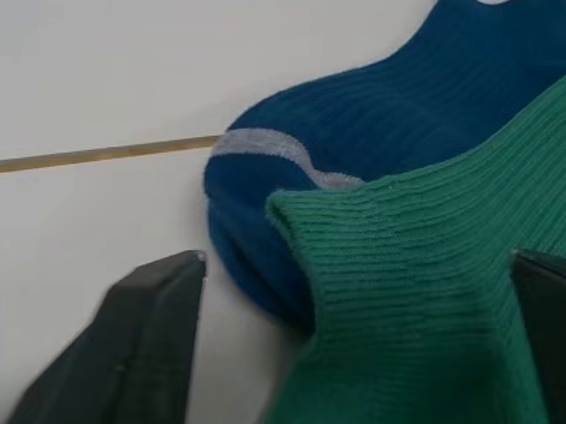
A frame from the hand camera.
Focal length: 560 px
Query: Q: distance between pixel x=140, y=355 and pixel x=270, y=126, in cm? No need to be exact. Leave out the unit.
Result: 9
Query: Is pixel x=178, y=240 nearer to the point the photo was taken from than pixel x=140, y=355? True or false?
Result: false
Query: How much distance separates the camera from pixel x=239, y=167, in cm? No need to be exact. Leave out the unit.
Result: 12
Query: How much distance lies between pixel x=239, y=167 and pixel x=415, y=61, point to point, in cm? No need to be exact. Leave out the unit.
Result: 11
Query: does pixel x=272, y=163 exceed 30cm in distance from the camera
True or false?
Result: false
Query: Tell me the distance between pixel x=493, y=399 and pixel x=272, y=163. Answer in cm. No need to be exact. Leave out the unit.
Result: 7
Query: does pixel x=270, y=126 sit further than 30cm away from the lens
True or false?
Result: false
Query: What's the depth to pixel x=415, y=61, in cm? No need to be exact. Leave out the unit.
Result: 20
